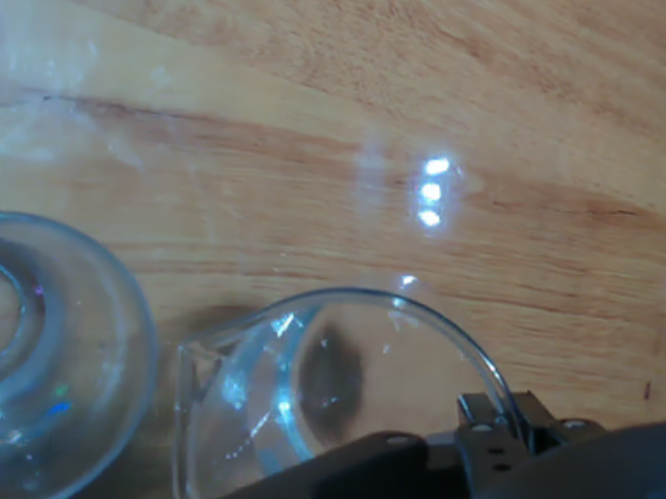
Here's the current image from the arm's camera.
Give me the range from the camera to the point at 352,43. Answer in centimeters.
About 43.5 centimetres
How much is the distance from the point at 273,71 to the point at 570,264? Answer in centimeters.
About 24.2 centimetres
is the point at 417,289 nearer to camera compared to the point at 153,310
No
Check: the point at 570,264 nearer than 110 centimetres to camera?
Yes
